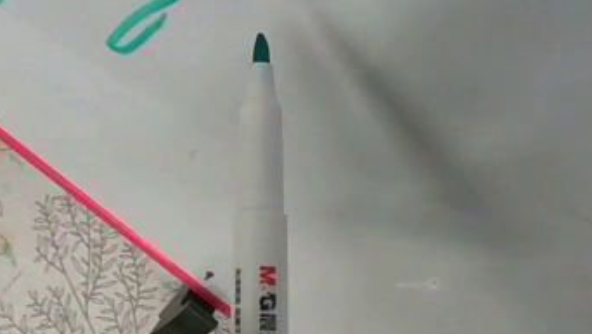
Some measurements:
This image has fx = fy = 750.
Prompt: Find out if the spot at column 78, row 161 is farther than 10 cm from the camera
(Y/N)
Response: Y

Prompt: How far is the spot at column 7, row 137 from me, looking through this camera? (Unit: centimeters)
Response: 26.4

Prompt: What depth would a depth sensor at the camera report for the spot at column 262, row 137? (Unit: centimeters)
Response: 14.1

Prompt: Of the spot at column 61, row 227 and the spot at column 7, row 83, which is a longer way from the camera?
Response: spot at column 61, row 227

